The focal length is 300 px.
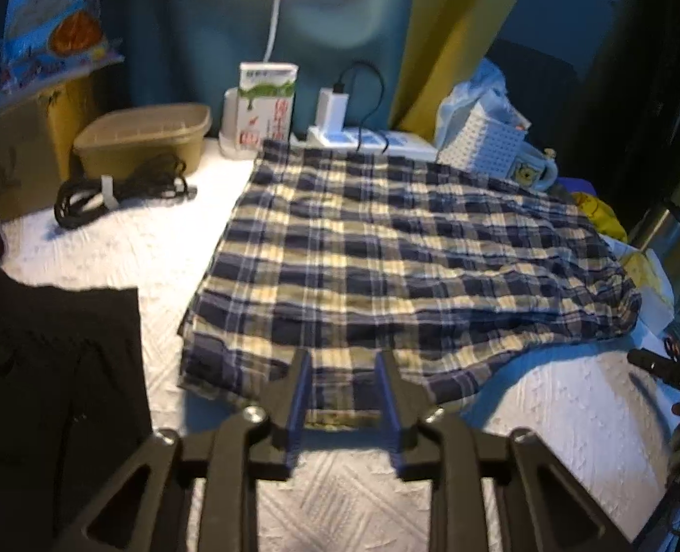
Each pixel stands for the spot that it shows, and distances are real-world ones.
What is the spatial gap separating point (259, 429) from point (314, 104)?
0.397 metres

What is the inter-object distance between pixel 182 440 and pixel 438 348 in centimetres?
16.5

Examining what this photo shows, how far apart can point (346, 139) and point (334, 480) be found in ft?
1.202

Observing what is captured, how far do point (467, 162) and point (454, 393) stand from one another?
0.315 metres

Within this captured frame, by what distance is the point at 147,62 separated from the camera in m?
0.260

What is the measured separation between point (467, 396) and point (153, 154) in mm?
343

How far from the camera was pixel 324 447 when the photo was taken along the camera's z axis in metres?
0.143

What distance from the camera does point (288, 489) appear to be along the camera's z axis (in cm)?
12.3

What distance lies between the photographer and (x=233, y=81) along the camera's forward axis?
1.017 ft

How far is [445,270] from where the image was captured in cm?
24.1

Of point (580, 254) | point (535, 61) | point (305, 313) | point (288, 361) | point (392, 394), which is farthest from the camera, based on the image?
point (535, 61)

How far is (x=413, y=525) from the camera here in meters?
0.117

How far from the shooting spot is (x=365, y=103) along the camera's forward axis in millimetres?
368

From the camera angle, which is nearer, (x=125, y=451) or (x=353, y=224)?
(x=125, y=451)

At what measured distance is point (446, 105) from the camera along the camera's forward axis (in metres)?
0.341

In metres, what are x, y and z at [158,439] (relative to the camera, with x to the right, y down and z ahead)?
(-0.049, 0.043, 0.061)

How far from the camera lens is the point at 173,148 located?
25.0 cm

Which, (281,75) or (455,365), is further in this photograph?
(281,75)

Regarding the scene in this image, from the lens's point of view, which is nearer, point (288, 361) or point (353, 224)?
point (288, 361)

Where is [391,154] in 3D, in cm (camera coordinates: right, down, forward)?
(6.9, -16.5, 37.8)

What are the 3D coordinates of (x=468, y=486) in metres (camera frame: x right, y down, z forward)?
(0.028, 0.046, 0.049)

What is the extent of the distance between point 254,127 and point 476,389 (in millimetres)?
336

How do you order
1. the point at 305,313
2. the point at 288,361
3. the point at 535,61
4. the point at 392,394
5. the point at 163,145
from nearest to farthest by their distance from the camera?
the point at 392,394 → the point at 288,361 → the point at 305,313 → the point at 163,145 → the point at 535,61
